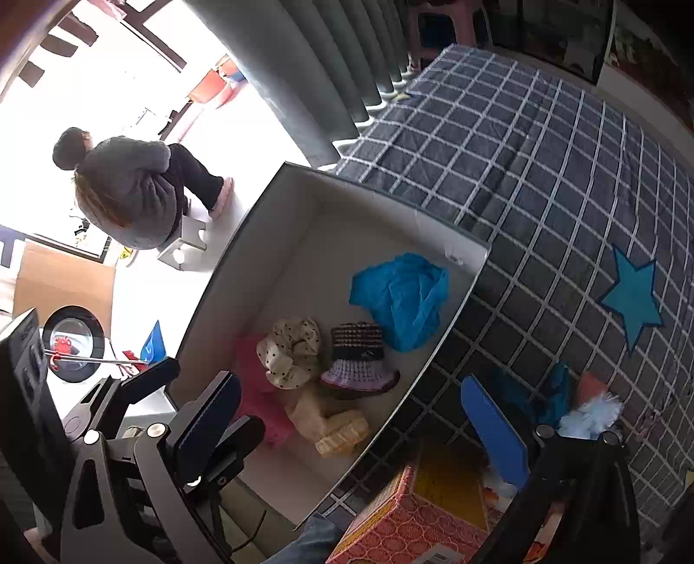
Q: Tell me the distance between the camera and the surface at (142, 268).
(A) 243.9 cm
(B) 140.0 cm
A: B
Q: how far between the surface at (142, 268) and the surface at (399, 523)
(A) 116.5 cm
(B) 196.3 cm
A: B
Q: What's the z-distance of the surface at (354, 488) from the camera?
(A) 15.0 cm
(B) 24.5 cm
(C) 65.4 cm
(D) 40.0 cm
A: B
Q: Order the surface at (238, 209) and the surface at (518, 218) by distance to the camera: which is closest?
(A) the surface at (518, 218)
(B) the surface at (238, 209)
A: A
